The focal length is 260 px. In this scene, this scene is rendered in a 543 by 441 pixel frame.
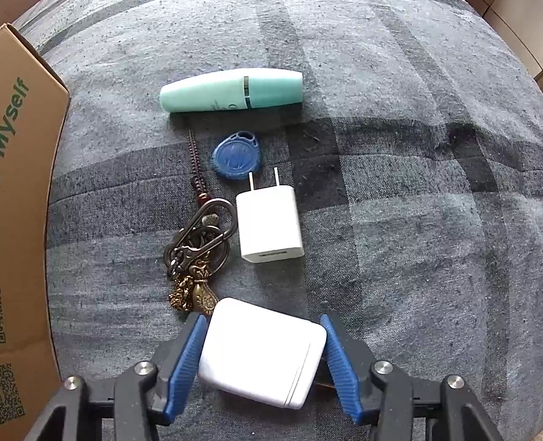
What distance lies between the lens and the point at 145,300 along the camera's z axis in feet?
0.394

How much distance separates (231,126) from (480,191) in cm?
16.3

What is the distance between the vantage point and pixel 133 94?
15.6 cm

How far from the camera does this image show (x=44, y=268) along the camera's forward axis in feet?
0.400

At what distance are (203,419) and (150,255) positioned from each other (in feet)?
0.305

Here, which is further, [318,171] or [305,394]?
[318,171]

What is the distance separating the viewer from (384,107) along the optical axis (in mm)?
144

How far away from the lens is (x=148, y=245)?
0.418 feet

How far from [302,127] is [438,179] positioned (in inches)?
3.41

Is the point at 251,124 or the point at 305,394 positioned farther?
the point at 251,124

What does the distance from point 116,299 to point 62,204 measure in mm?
81

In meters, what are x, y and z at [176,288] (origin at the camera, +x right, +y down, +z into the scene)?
(-0.048, 0.034, 0.121)

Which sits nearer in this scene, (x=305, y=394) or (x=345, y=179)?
(x=305, y=394)

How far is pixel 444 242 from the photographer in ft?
0.392

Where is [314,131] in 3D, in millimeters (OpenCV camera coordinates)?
(25, -51, 140)

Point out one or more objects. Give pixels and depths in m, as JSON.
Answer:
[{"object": "mint green tube", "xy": [231, 90], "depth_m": 0.132}, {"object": "large white charger", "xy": [261, 354], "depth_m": 0.095}, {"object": "blue key fob", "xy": [236, 155], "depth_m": 0.136}, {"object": "small white plug adapter", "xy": [269, 224], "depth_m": 0.110}]

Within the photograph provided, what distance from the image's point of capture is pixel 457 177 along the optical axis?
0.131m

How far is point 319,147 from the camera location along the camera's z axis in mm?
137
